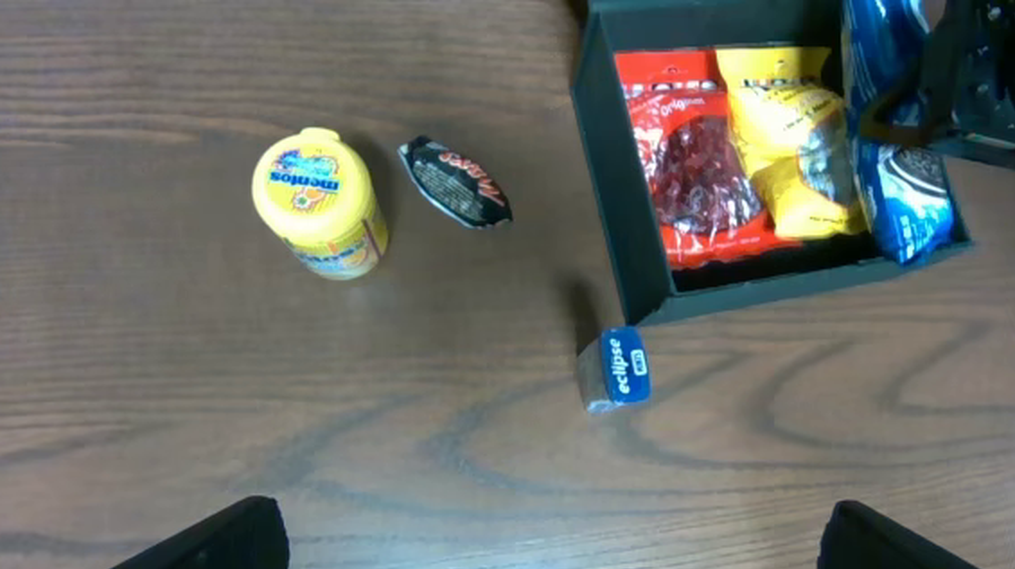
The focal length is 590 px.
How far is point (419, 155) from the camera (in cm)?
36.6
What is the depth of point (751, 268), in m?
0.379
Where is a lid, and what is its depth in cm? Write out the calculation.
Position in the image: (311, 176)
Edges: (264, 218), (357, 156)
Span in the image = √((357 − 264)² + (218 − 156)²) = 112 px
True span ≈ 5.4 cm
Depth = focal length × true span / span in the image = 590 × 5.4 / 112 = 28.4 cm
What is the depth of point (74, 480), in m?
0.323
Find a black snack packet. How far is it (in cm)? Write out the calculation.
Position in the image: (455, 182)
Edges: (403, 145), (504, 220)
Span in the image = √((504 − 403)² + (220 − 145)²) = 126 px
True span ≈ 8.0 cm
Depth = focal length × true span / span in the image = 590 × 8.0 / 126 = 37.5 cm
